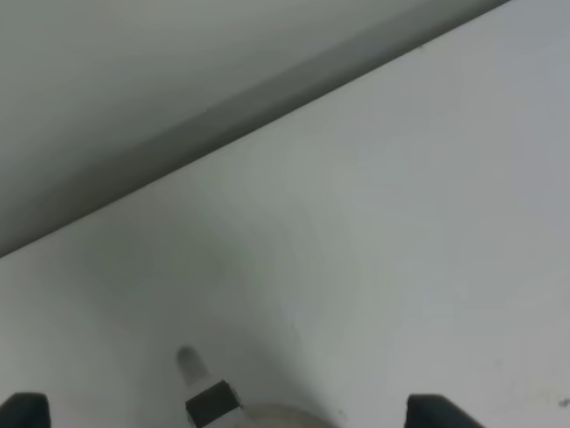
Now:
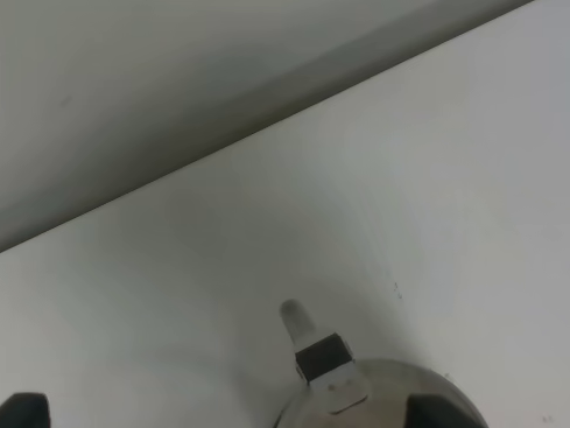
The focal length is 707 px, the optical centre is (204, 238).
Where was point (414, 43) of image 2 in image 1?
[320, 86]
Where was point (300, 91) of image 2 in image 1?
[213, 132]
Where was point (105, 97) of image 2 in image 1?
[16, 141]
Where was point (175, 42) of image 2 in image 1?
[85, 88]
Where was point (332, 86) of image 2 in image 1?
[245, 127]
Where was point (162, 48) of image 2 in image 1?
[72, 94]
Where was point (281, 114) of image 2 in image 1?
[196, 154]
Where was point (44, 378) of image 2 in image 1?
out of view
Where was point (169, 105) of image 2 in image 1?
[83, 147]
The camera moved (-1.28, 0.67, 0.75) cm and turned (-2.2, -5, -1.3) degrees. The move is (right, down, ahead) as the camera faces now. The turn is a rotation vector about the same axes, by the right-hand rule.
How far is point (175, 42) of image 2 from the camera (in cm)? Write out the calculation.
Same point in image 1: (85, 88)
Lens distortion: small
Without the rotation = (85, 88) rotated by (2.2, 5, 1.3) degrees = (151, 59)
Disparity in x = 151 - 175 = -24 px
Pixels from centre = 151 - 204 = -53 px
Depth = (focal length * move right - pixels from centre * move ahead) / disparity = (707 * (-1.28) - (-53) * 0.75) / (-24) = (-904.96 - (-39.75)) / (-24) = -865.21 / (-24) = 36.1 cm
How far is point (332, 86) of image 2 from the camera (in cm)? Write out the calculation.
Same point in image 1: (245, 127)
Lens distortion: small
Without the rotation = (245, 127) rotated by (2.2, 5, 1.3) degrees = (311, 100)
Disparity in x = 311 - 332 = -21 px
Pixels from centre = 311 - 204 = 107 px
Depth = (focal length * move right - pixels from centre * move ahead) / disparity = (707 * (-1.28) - 107 * 0.75) / (-21) = (-904.96 - 80.25) / (-21) = -985.21 / (-21) = 46.9 cm
